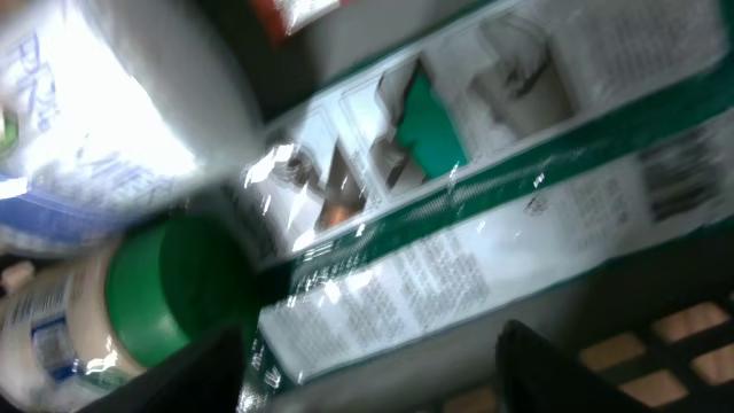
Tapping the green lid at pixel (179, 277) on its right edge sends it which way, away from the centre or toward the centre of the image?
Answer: away from the centre
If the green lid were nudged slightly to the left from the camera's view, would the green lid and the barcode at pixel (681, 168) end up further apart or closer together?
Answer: further apart
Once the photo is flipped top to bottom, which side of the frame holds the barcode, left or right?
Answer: right
